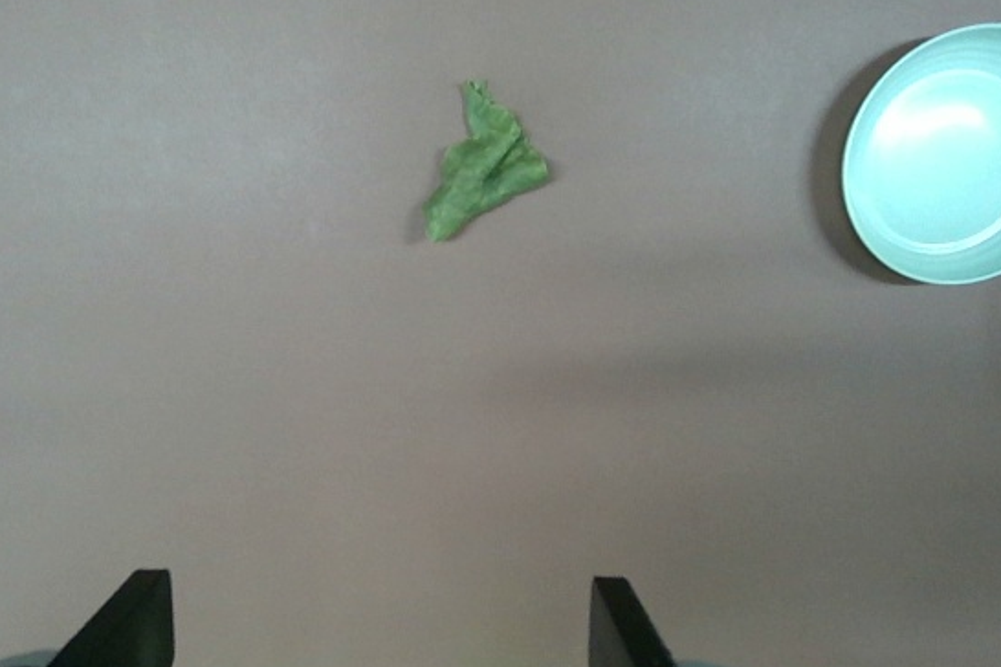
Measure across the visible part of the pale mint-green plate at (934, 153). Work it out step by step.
Physical span ≈ 18.7 cm
Edge pixels: (924, 43), (924, 283)
Span in pixels = 283 - 43 = 240 px
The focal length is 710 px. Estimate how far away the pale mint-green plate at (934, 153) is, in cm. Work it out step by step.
Distance = focal length · physical span / span in pixels = 710 · 18.7 / 240 = 55.3 cm
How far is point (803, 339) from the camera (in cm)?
61.4
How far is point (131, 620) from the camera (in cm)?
13.8
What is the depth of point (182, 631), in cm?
68.1
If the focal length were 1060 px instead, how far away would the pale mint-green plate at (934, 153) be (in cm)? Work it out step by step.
Distance = focal length · physical span / span in pixels = 1060 · 18.7 / 240 = 82.6 cm
